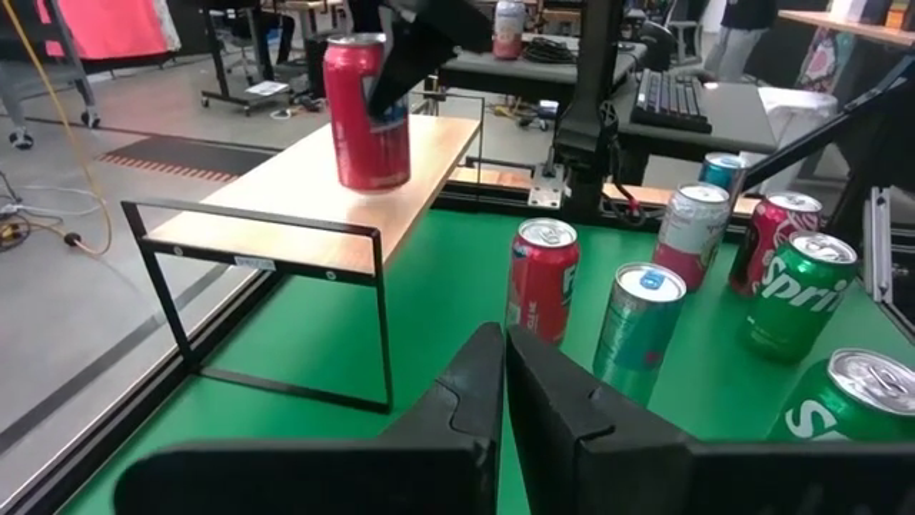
Taking the blue-topped can located at 649,286 as reference, does the red can located at 369,138 lie to the right or left of it in the picture?
A. right B. left
Answer:
B. left
Which vertical direction in the frame gets the blue-topped can located at 649,286 over to the red can located at 369,138?
A. down B. up
Answer:
B. up
